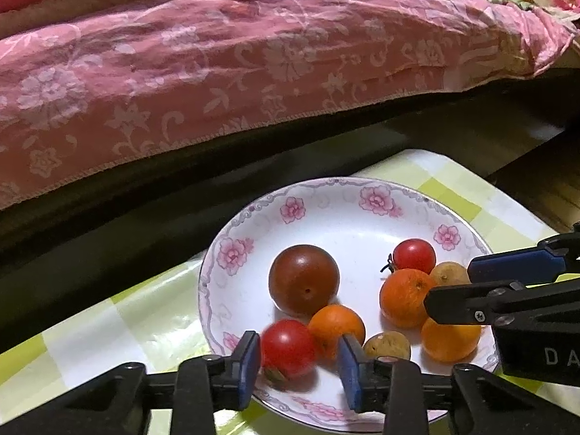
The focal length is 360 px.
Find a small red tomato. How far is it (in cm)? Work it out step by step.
Position in the image: (287, 349)
Edge pixels: (288, 320), (290, 379)
Span in the image = sqrt((290 - 288)^2 + (379 - 320)^2) = 59 px
Physical span ≈ 2.8 cm
Distance = focal length * physical span / span in the image = 360 * 2.8 / 59 = 17.1 cm
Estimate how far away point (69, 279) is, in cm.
20.5
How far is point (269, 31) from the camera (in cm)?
21.4
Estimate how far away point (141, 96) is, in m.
0.18
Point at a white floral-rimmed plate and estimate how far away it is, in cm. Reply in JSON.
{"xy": [218, 269], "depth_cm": 21.0}
